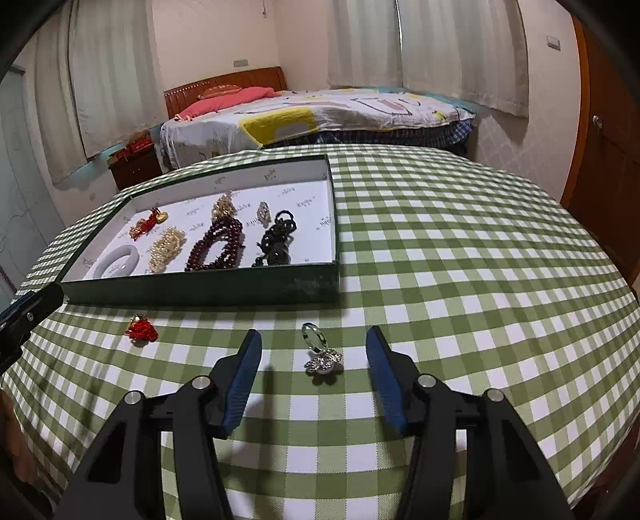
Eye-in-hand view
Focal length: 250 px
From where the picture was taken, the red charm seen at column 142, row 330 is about 14.6 centimeters away.
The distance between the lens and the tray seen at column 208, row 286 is 15.0 centimeters.
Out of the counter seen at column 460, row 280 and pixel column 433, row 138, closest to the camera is the counter seen at column 460, row 280.
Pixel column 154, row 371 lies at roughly 13.0 centimeters from the camera.
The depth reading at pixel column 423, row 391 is 6.7 centimeters.
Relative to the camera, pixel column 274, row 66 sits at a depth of 203.6 centimeters.
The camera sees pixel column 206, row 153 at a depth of 76.0 centimeters.
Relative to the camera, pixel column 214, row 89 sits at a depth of 165.0 centimeters.
